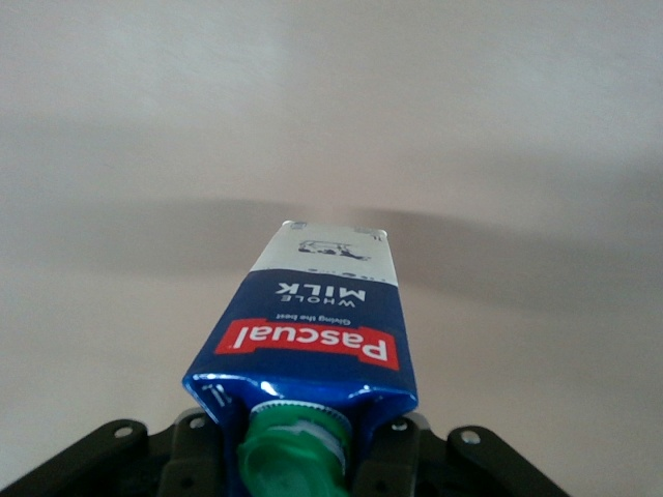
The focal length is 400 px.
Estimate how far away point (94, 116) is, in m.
0.414
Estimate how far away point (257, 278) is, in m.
0.167
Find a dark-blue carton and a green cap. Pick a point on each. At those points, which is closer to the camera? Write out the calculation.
Dark-blue carton: pixel (316, 330), depth ≈ 12.9 cm
Green cap: pixel (296, 449), depth ≈ 10.0 cm
Compare the depths: 10.0 < 12.9
Closer to the camera: green cap
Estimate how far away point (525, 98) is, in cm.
38.3
